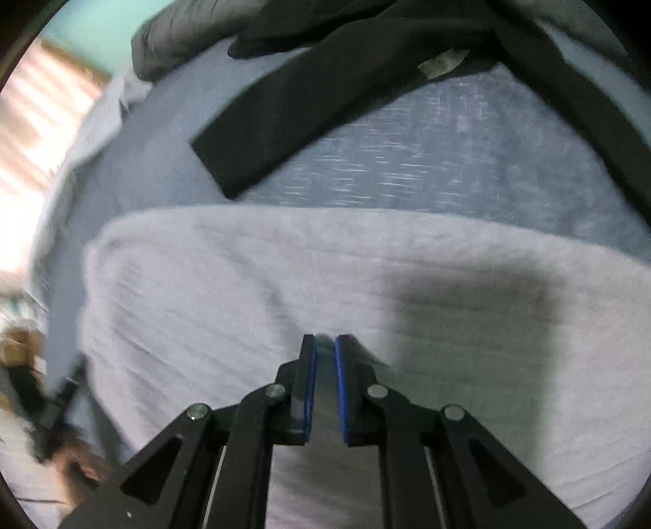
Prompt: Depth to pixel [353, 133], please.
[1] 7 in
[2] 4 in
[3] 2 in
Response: [1]

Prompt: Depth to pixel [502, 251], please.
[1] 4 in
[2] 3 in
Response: [1]

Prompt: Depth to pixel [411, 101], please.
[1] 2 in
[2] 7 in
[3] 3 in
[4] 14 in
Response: [2]

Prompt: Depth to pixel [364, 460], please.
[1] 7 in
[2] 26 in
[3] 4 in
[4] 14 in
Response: [3]

